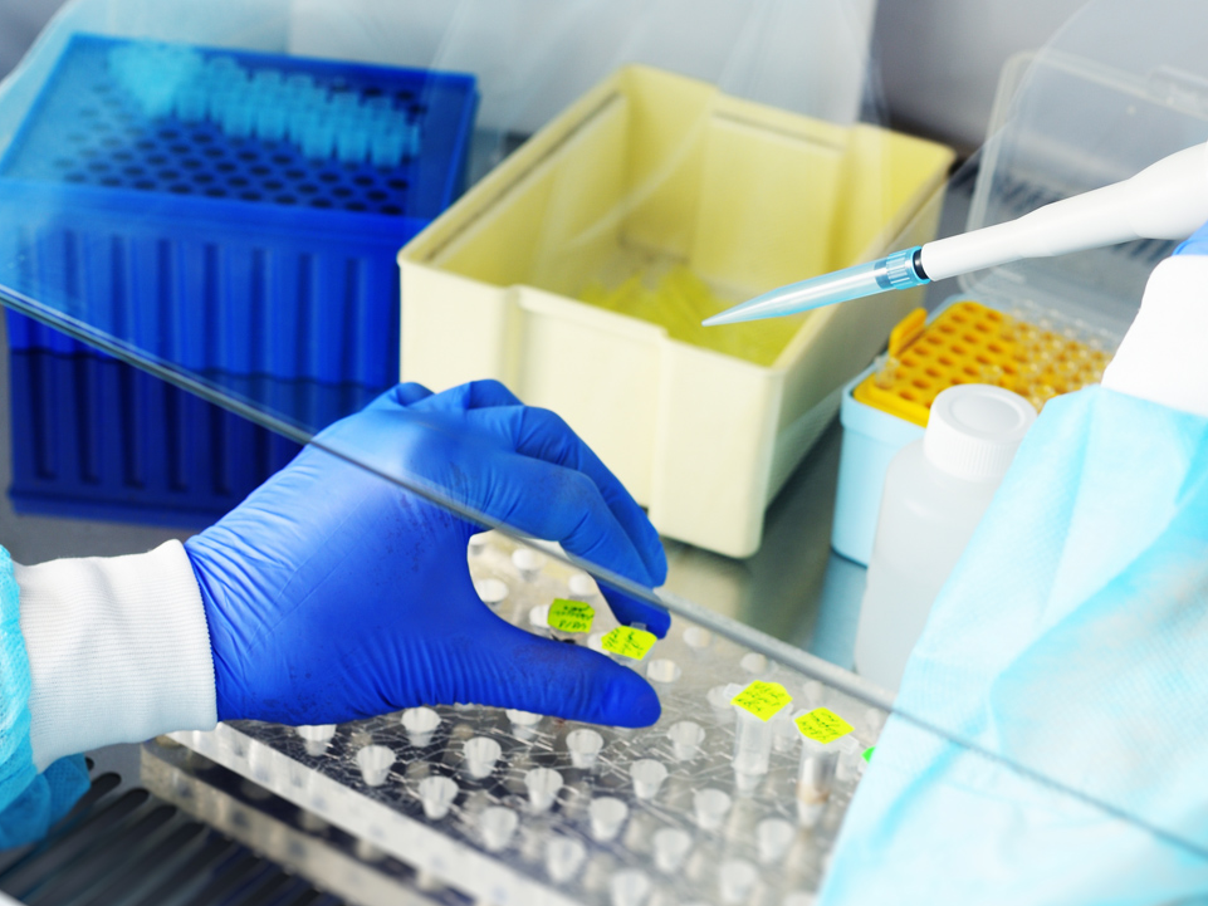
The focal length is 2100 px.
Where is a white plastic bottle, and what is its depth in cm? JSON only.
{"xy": [934, 517], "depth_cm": 56.5}
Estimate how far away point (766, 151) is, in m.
0.641
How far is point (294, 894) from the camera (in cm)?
60.0
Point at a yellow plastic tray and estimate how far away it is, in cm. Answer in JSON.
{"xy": [660, 220], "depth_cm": 64.3}
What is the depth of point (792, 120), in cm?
64.2
